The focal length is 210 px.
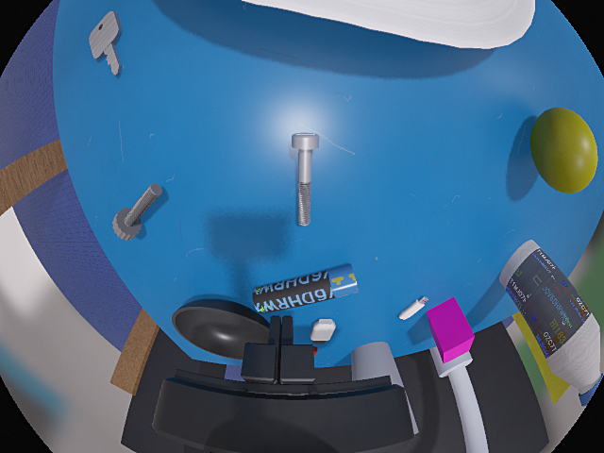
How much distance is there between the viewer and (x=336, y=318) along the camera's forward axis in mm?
163

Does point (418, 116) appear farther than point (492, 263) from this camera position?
No

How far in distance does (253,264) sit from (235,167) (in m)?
0.06

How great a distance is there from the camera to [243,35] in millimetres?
59

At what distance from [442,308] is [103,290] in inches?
113.12

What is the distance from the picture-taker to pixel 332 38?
0.06m

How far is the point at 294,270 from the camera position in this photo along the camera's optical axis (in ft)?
0.43

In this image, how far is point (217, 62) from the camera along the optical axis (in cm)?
6.5

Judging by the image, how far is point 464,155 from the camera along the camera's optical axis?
0.09 meters

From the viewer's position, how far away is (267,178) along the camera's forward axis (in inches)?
3.82

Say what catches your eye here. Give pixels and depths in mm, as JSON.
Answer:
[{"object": "block", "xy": [450, 329], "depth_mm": 139}, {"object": "bolt", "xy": [305, 172], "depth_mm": 87}, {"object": "USB stick", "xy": [322, 330], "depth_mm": 158}, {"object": "plug", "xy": [413, 308], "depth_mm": 153}, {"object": "battery", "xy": [306, 290], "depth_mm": 118}, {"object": "bowl", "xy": [220, 326], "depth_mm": 165}]

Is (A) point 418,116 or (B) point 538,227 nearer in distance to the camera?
(A) point 418,116

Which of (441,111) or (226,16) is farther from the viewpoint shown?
(441,111)

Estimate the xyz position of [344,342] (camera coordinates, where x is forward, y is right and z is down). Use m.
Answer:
(0.191, 0.044, 0.119)

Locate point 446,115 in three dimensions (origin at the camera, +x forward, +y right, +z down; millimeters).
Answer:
(77, 73, -56)

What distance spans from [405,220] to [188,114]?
0.415 feet

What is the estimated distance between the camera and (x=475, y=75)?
62mm

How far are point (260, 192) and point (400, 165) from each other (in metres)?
0.07
